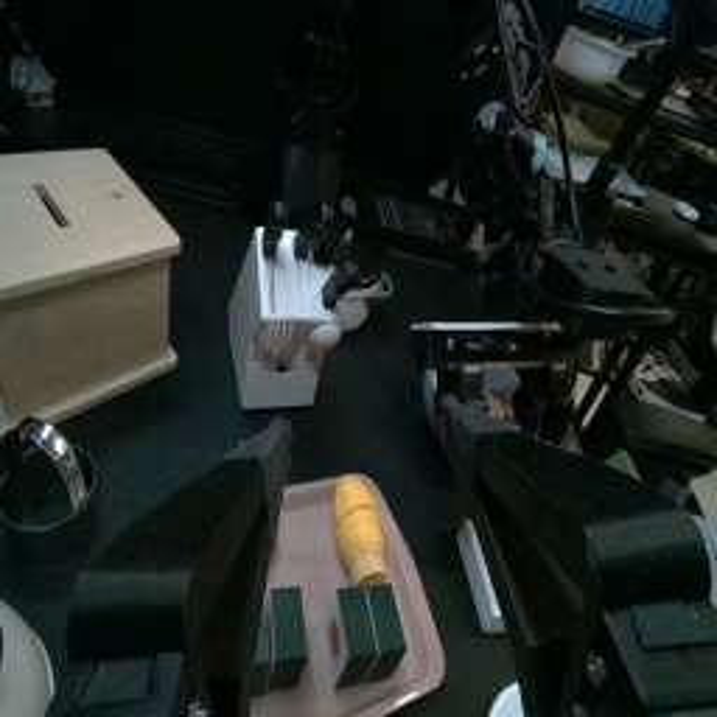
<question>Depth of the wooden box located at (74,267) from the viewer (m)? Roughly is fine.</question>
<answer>0.32 m from the camera.</answer>
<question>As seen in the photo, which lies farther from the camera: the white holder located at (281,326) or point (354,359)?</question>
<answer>Point (354,359) is the more distant one.</answer>
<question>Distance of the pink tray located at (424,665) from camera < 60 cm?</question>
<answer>yep</answer>
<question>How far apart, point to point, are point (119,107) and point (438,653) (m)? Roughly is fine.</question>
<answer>About 0.78 m, straight-line.</answer>
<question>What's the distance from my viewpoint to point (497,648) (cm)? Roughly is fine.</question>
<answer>Point (497,648) sits about 34 cm away.</answer>
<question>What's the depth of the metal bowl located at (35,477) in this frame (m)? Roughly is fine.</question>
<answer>About 0.30 m.</answer>
